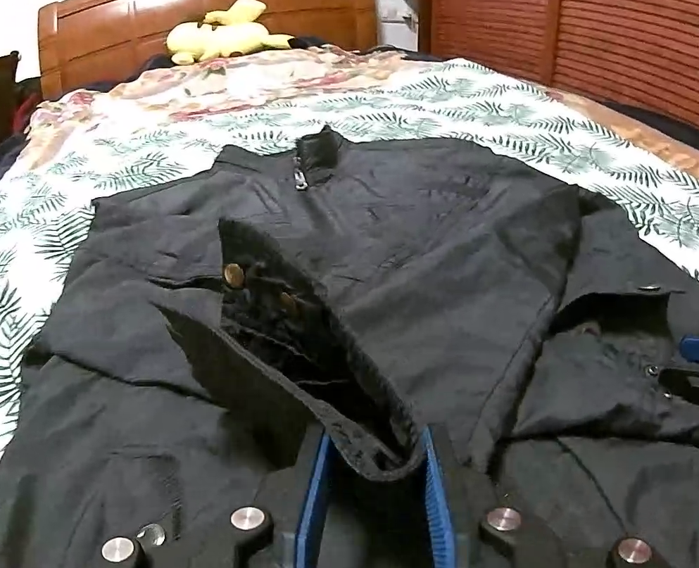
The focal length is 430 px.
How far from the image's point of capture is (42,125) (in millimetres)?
1044

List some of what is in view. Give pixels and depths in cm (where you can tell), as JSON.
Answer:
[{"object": "sleeve cuff", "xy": [317, 366], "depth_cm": 16.1}, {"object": "wardrobe", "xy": [633, 0]}, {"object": "headboard", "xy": [200, 5], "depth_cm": 136.9}, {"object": "soft toy", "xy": [225, 38], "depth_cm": 132.1}, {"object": "bed", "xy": [669, 168], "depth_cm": 50.0}]

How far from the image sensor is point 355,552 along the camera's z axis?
14.2 centimetres

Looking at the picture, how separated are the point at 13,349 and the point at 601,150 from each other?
2.489 ft

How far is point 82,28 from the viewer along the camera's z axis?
1.230 meters

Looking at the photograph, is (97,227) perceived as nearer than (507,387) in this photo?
No

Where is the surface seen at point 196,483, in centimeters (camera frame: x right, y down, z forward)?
(-7.1, 8.8, 17.3)

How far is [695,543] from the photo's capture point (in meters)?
0.112

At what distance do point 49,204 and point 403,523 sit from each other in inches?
24.27

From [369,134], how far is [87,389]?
54.0 cm

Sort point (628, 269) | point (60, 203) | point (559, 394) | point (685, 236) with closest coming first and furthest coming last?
point (559, 394) → point (628, 269) → point (685, 236) → point (60, 203)

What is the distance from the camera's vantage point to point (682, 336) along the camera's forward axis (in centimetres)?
23.1

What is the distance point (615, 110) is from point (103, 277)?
895 mm

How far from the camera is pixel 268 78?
3.998 ft

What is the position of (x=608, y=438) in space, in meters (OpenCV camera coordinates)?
(0.119, 0.068, 0.165)

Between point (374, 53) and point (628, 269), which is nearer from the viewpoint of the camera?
point (628, 269)

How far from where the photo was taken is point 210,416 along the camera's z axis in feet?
0.696

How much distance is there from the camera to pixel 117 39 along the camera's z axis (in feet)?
4.281
